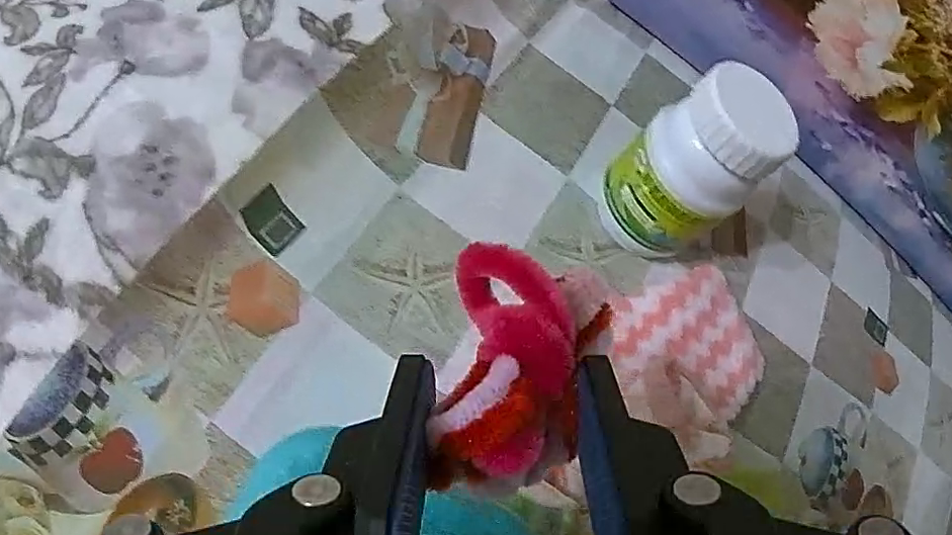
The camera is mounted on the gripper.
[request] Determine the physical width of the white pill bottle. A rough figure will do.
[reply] 2 inches.
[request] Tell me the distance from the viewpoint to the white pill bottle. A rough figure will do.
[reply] 10 inches.
